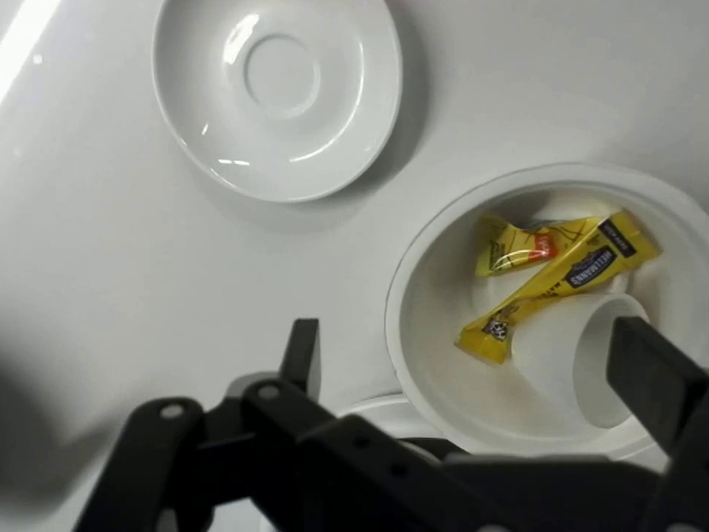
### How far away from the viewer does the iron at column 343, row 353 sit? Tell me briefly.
I don't see any iron in this image.

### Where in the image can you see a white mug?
column 546, row 352

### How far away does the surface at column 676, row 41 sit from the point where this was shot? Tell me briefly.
Its depth is about 23.6 centimetres.

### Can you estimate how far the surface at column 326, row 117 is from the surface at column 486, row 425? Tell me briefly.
Best guess: 17.9 centimetres.

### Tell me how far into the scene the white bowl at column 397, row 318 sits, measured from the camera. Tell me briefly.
I'd say 25.3 centimetres.

